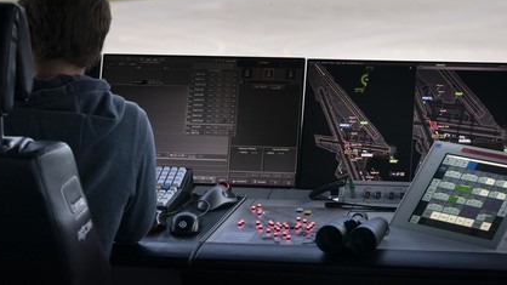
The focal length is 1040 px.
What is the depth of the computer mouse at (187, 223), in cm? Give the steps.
Endpoints: (169, 225), (201, 225)
Real span: about 7.1 cm
Apparent span = 201 - 169 = 32 px
Distance = focal length * real span / apparent span = 1040 * 7.1 / 32 = 230.8 cm
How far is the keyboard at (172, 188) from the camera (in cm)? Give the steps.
Endpoints: (170, 166), (170, 211)
Real span: about 11.4 cm
Apparent span = 211 - 166 = 45 px
Distance = focal length * real span / apparent span = 1040 * 11.4 / 45 = 263.5 cm
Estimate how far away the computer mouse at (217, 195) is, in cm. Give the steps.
Endpoints: (196, 209), (232, 190)
Real span: about 10.0 cm
Apparent span = sqrt((232 - 196)^2 + (209 - 190)^2) = 41 px
Distance = focal length * real span / apparent span = 1040 * 10.0 / 41 = 253.7 cm
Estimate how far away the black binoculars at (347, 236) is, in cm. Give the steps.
Endpoints: (315, 233), (388, 233)
Real span: about 15.6 cm
Apparent span = 388 - 315 = 73 px
Distance = focal length * real span / apparent span = 1040 * 15.6 / 73 = 222.2 cm
